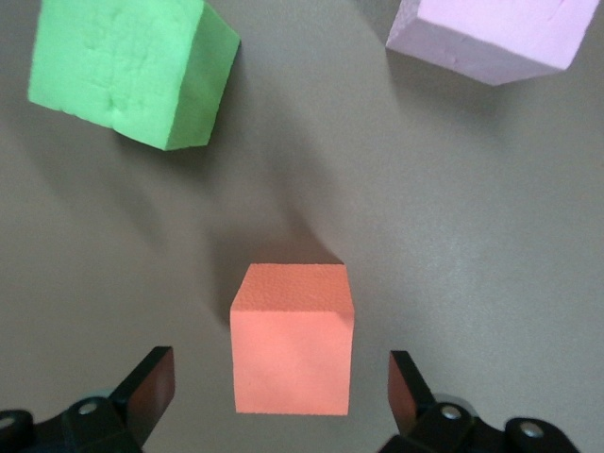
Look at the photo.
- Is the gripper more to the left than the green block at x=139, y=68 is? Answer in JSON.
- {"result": false}
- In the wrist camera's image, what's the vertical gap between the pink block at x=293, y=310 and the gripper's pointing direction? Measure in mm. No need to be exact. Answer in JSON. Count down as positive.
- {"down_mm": -23}
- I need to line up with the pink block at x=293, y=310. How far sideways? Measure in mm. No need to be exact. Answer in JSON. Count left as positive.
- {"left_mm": -5}
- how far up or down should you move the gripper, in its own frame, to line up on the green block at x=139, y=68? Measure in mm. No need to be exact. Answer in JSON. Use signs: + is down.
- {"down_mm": -128}
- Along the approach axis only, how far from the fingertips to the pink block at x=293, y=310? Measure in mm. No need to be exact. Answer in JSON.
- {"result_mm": 11}
